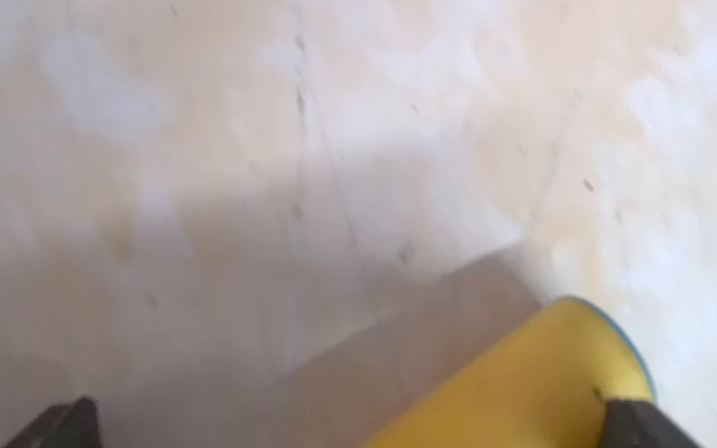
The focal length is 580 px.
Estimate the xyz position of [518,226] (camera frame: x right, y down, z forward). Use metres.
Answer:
(0.035, -0.001, 0.131)

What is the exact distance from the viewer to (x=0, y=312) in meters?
0.103

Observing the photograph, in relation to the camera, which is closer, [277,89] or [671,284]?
[277,89]

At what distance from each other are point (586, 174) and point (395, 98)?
0.158 ft

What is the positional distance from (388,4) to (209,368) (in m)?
0.078

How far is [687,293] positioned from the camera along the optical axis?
0.143 metres

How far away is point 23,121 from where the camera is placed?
0.104 metres

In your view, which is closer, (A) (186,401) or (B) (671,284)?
(A) (186,401)

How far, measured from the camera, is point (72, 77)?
0.106 m

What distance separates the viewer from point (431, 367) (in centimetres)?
12.5

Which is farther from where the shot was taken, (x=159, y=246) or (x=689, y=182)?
(x=689, y=182)

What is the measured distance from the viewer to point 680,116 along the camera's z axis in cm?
14.4

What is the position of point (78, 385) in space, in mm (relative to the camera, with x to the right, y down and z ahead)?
(-48, 25, 107)

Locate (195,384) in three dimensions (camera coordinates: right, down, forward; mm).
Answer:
(-29, 26, 112)

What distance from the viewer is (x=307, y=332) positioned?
0.387ft

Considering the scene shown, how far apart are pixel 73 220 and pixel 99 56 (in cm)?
2.9

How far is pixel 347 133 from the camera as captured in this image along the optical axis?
0.396 ft

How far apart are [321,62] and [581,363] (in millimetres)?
71

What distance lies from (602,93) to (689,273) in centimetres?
4.4

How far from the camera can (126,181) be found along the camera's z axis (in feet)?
0.357

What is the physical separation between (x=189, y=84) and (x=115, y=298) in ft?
0.128
